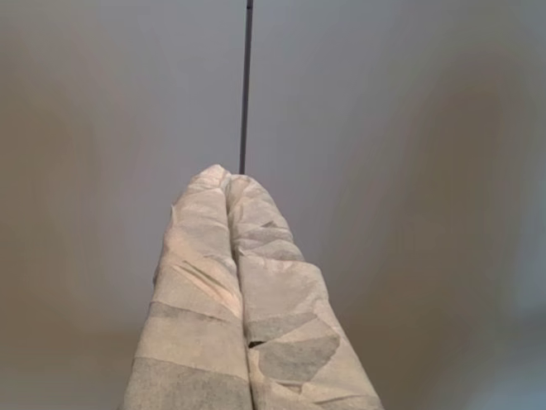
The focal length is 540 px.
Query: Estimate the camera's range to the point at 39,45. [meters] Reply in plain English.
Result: The point at 39,45 sits 0.401 m from the camera.
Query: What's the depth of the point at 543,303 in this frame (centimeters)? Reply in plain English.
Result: Relative to the camera, the point at 543,303 sits at a depth of 63.5 cm.
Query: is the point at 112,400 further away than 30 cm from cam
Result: yes
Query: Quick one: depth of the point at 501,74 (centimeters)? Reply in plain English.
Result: In camera coordinates, the point at 501,74 has a depth of 48.1 cm.
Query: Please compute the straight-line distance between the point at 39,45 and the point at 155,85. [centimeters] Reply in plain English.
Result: The distance separating the point at 39,45 and the point at 155,85 is roughly 9.5 cm.
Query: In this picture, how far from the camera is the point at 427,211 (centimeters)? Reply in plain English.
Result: The point at 427,211 is at a depth of 54.4 cm.
